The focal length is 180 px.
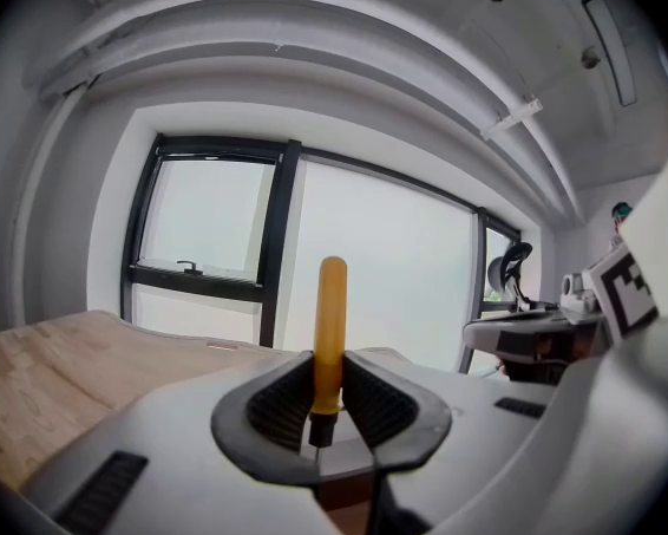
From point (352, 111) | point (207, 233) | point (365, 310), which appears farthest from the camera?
point (365, 310)

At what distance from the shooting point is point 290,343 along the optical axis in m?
1.01

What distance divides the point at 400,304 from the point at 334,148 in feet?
3.66

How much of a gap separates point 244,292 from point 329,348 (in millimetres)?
914

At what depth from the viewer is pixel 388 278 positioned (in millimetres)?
1176

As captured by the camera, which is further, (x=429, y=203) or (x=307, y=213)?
(x=429, y=203)

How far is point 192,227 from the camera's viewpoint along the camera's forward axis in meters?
0.85

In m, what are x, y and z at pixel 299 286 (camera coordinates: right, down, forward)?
(-0.203, 0.111, 1.023)

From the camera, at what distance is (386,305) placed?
1.17 meters

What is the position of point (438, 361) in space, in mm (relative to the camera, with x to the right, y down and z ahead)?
(900, 809, 1317)

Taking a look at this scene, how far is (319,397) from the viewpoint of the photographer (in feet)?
0.31

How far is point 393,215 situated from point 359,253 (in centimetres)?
38.2

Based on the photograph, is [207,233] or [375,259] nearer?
[207,233]

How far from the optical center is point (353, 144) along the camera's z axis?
921 mm

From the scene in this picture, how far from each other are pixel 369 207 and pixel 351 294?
588mm

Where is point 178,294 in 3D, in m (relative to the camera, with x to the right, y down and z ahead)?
(-0.885, 0.160, 0.812)

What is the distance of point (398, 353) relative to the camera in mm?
695

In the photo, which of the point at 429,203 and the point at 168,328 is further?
the point at 429,203

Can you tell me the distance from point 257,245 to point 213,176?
51.5 cm

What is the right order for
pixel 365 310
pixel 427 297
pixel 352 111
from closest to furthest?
pixel 352 111 → pixel 365 310 → pixel 427 297

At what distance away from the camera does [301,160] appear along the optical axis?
1020 millimetres

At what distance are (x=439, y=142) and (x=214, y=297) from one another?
162.5 centimetres

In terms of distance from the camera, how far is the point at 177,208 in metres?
0.82
